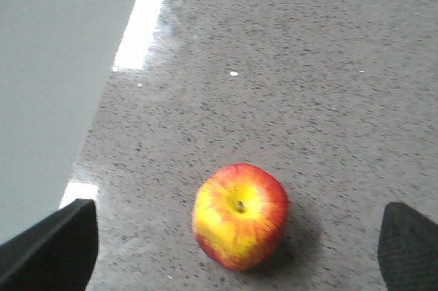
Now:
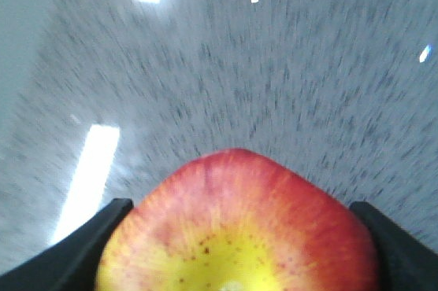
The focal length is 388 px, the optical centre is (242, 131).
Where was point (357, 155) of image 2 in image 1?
[288, 158]
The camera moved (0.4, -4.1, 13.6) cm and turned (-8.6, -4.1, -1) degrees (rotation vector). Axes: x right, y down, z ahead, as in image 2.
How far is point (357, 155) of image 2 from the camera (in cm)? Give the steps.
In image 1: (288, 158)
Lens distortion: small
Without the rotation = (288, 158) rotated by (8.6, 4.1, 1) degrees = (317, 101)
Disparity in y = 101 - 155 = -54 px
Pixels from centre = 101 - 131 = -30 px
Depth = (focal length * move down - pixels from centre * move ahead) / disparity = (388 * (-4.1) - (-30) * 13.6) / (-54) = (-1590.8 - (-408)) / (-54) = -1182.8 / (-54) = 21.9 cm
